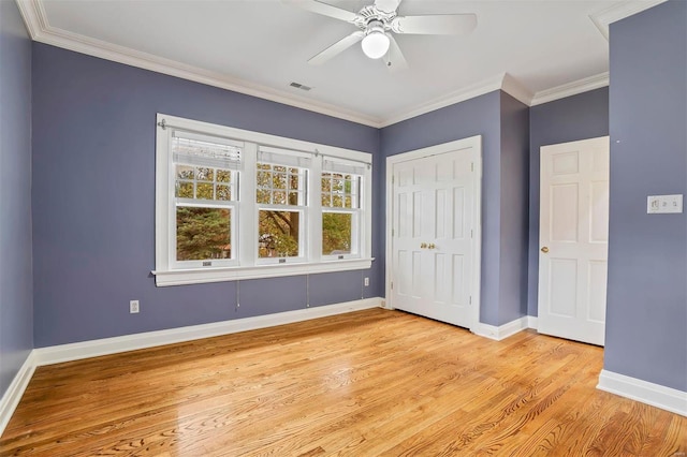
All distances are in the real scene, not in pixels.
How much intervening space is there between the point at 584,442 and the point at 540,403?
0.38 m

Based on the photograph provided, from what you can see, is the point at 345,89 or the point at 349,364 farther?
the point at 345,89

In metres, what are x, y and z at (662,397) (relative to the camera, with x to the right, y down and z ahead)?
(2.03, 1.07, 2.10)

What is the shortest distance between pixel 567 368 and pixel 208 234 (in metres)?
3.50

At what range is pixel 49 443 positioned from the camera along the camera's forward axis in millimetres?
1709

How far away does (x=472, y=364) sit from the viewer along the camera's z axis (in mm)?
2762

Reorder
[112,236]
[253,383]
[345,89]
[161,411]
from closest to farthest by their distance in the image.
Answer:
1. [161,411]
2. [253,383]
3. [112,236]
4. [345,89]

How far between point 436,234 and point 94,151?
3532mm

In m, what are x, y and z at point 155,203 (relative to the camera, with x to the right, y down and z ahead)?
(-1.76, -0.24, 3.09)

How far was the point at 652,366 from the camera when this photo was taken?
2158mm

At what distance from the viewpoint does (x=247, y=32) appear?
2.62 meters

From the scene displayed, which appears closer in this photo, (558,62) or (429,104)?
(558,62)

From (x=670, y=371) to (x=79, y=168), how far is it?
4.55 m

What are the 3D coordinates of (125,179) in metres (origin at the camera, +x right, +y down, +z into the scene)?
(-1.95, -0.44, 2.96)

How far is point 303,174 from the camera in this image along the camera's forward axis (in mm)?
4121

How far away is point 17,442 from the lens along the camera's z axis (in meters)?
1.71

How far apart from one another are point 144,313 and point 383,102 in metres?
3.45

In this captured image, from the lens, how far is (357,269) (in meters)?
4.54

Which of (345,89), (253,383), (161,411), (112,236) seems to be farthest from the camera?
(345,89)

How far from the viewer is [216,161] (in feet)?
11.2

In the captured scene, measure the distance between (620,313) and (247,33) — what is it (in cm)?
346

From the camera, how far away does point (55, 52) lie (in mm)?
2672
